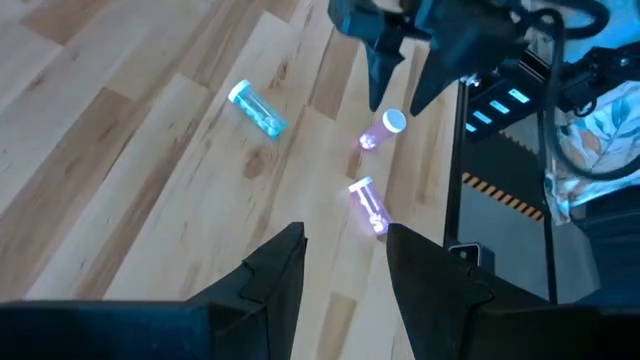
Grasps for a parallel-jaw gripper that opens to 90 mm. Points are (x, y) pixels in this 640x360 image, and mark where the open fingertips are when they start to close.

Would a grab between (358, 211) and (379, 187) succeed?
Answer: Yes

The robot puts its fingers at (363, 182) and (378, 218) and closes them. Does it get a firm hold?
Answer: No

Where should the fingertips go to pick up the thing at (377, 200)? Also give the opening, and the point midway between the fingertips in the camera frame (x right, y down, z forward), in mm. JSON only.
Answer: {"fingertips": [[360, 210], [380, 192]], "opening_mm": 37, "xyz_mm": [55, 21, 366]}

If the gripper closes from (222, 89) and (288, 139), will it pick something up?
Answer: Yes

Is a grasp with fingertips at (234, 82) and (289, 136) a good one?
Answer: Yes

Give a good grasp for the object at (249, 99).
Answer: [[222, 90], [289, 135]]

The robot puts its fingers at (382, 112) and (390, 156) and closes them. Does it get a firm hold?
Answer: Yes

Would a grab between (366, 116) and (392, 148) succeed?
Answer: Yes

